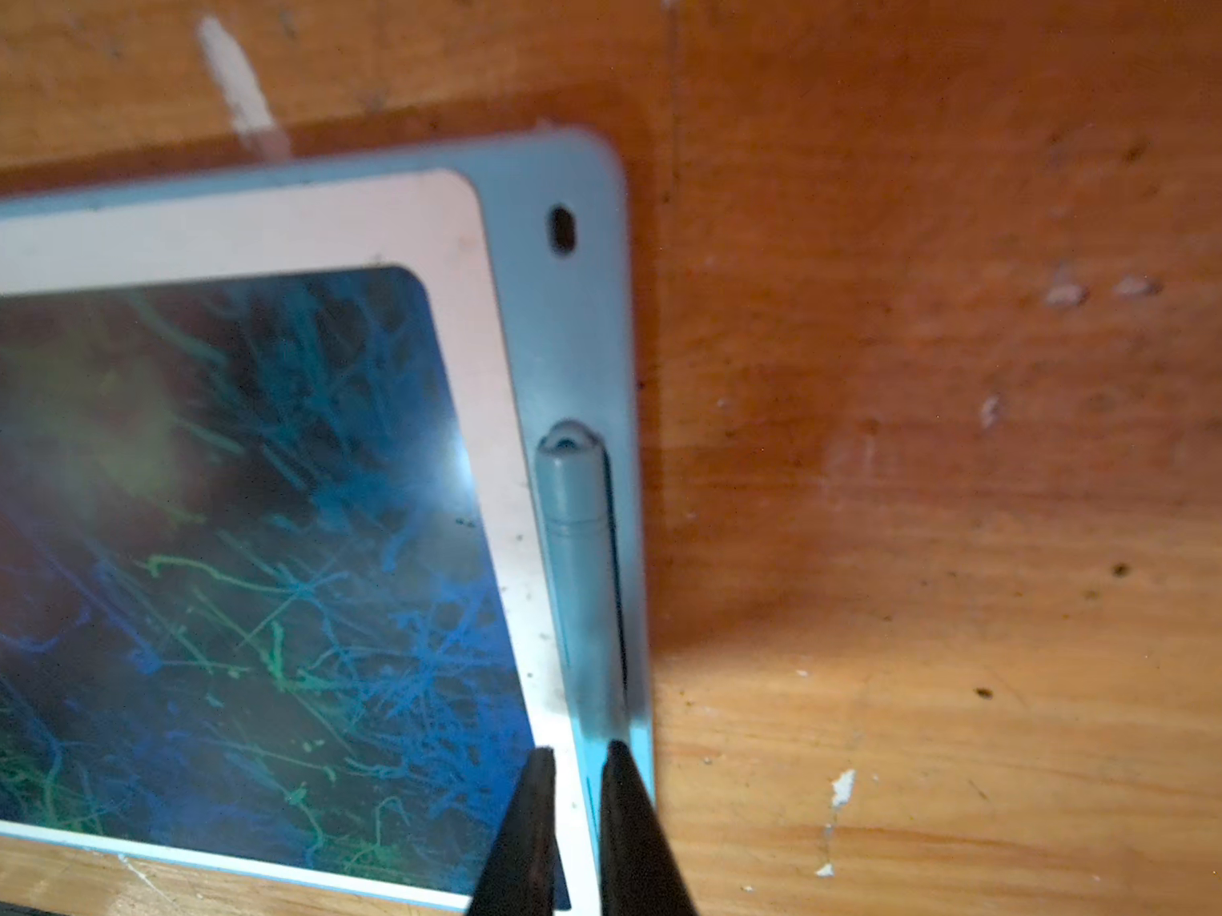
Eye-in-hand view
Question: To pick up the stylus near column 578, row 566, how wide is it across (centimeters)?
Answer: 1.1 centimeters.

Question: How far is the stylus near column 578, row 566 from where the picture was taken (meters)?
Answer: 0.083 meters.

